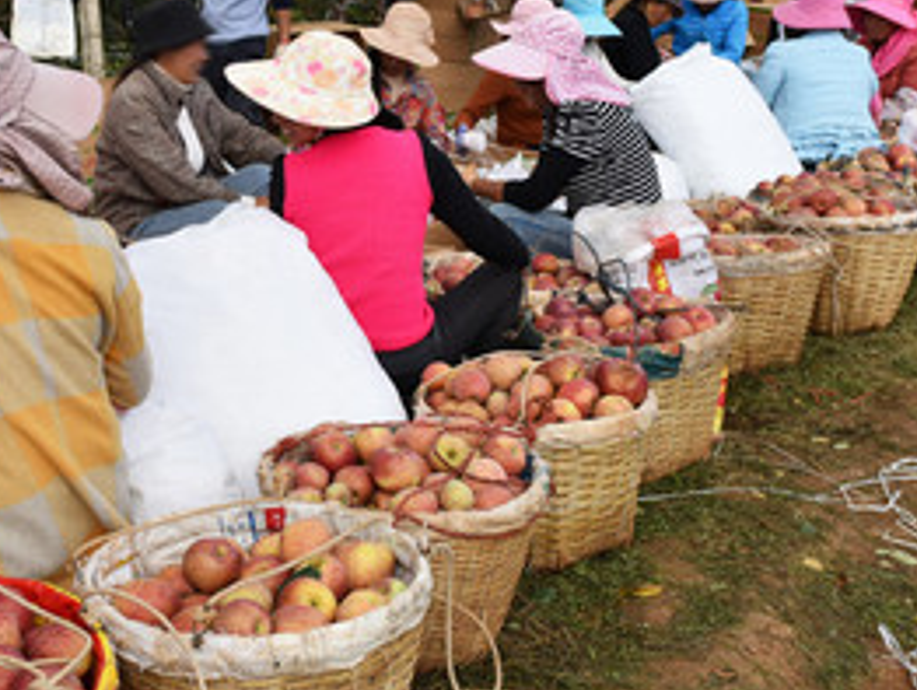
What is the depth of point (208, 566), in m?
2.537
